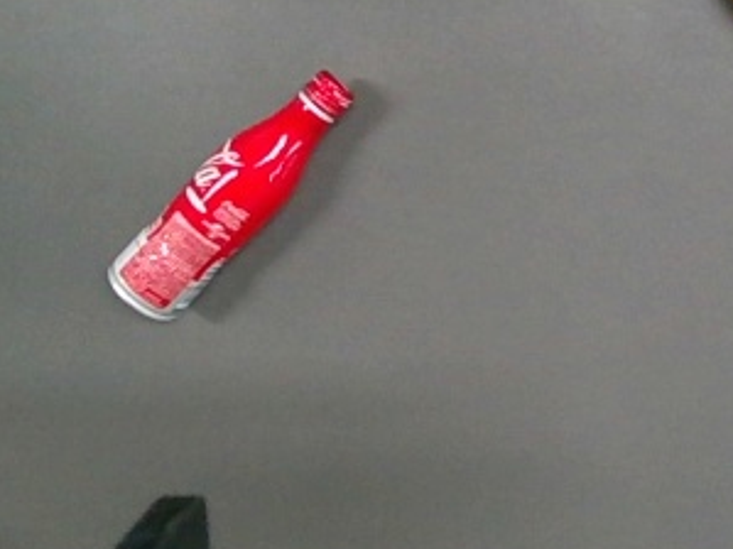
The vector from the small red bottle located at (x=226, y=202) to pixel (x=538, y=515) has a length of 27.7 cm.
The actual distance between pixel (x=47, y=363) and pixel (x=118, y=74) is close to 18.5 cm.
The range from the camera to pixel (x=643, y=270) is 58.2 cm.
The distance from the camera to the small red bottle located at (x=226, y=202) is 56.8 cm.
